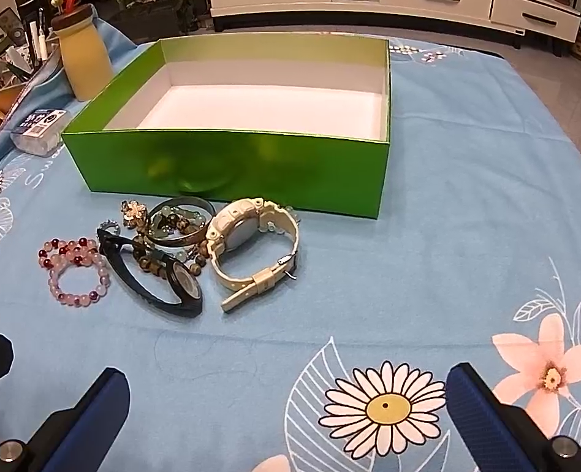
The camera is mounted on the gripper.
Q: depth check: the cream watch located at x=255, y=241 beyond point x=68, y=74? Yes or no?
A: No
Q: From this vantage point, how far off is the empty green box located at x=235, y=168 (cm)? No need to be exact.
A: About 28 cm
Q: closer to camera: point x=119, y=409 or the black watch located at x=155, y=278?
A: Point x=119, y=409
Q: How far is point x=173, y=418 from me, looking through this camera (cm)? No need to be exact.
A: About 20 cm
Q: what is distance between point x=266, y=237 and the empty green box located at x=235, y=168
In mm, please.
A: About 58 mm
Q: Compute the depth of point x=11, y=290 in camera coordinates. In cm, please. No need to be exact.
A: About 27 cm
